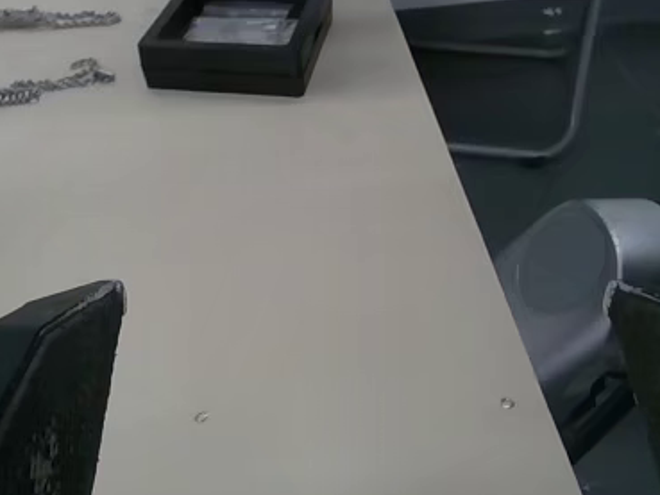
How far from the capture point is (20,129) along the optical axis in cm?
27.4

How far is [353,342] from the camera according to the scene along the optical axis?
191 millimetres

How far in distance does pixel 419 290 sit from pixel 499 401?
41 mm

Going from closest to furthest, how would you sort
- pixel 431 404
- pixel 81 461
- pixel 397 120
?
1. pixel 81 461
2. pixel 431 404
3. pixel 397 120

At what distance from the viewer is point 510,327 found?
19.3 cm

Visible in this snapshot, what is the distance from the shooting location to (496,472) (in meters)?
0.163

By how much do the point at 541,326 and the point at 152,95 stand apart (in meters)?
0.236

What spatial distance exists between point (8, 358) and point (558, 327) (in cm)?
34.7

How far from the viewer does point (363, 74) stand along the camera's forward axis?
0.945ft

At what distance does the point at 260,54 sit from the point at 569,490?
187mm

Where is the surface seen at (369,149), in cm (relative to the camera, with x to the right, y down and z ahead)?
(1.4, -3.5, 25.3)

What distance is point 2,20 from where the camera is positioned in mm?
334

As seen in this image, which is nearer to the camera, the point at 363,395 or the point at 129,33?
the point at 363,395

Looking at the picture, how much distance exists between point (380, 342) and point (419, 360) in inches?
0.46

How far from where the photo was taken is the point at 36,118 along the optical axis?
0.279 m

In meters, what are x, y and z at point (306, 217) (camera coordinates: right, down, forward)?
(-0.008, -0.010, 0.228)

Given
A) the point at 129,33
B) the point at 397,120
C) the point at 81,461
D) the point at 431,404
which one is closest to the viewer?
the point at 81,461

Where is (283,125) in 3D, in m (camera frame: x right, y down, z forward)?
(-0.018, -0.046, 0.266)

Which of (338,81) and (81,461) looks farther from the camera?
(338,81)

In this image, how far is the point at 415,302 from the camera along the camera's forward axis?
20.1 centimetres

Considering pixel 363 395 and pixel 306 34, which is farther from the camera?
pixel 306 34

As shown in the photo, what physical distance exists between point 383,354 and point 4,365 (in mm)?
131

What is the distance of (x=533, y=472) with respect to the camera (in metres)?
0.163
